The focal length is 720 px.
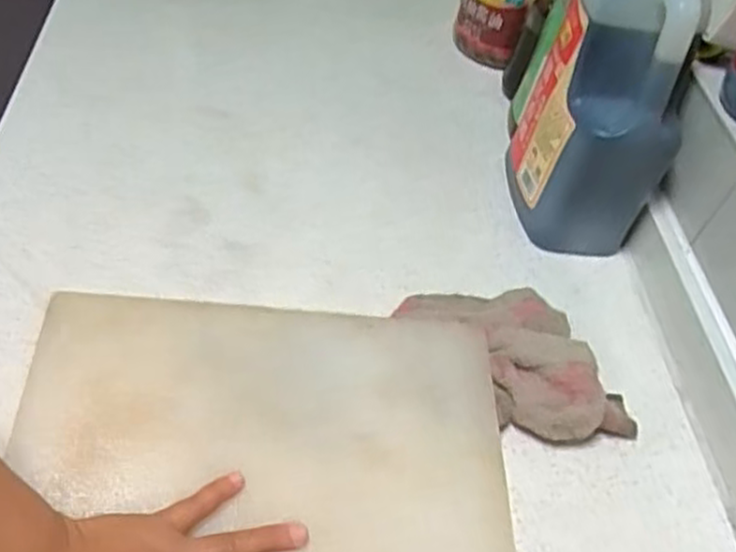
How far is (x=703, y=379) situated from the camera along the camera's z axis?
1.956 ft

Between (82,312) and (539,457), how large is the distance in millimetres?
329

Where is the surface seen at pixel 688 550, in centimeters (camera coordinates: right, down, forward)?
(20.0, 17.4, 50.8)

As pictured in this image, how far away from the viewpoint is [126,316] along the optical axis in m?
0.484

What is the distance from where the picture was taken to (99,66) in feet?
2.355

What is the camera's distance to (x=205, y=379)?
0.475 meters

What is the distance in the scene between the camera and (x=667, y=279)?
653 millimetres

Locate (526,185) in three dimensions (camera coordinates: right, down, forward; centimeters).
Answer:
(13.4, -8.0, 65.4)

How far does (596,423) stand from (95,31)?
68.8 cm

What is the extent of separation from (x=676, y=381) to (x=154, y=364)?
390 mm

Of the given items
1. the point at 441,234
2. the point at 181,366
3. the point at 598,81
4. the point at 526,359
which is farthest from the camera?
the point at 441,234

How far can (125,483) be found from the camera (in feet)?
1.417

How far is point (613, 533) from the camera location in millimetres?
505

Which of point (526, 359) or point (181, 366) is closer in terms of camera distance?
point (181, 366)

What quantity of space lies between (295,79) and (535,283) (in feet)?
1.062

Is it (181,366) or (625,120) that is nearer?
(181,366)

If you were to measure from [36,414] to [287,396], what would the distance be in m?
0.161

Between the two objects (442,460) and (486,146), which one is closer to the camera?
(442,460)

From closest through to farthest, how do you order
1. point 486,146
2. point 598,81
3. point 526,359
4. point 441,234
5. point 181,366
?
point 181,366 → point 526,359 → point 598,81 → point 441,234 → point 486,146

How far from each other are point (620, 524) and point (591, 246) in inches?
9.56

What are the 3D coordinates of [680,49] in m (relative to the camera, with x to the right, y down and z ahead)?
(0.216, -0.161, 0.540)

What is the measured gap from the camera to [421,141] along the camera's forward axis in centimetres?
76.5

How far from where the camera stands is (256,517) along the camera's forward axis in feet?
1.427
